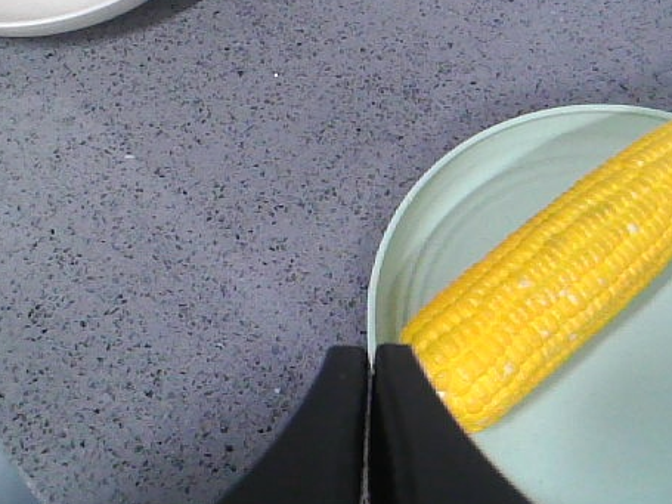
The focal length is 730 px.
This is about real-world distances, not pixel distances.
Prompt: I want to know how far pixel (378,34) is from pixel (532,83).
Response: About 82 millimeters, straight-line.

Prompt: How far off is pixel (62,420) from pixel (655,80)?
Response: Roughly 305 millimeters in a straight line.

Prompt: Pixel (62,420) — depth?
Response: I'd say 300 millimeters.

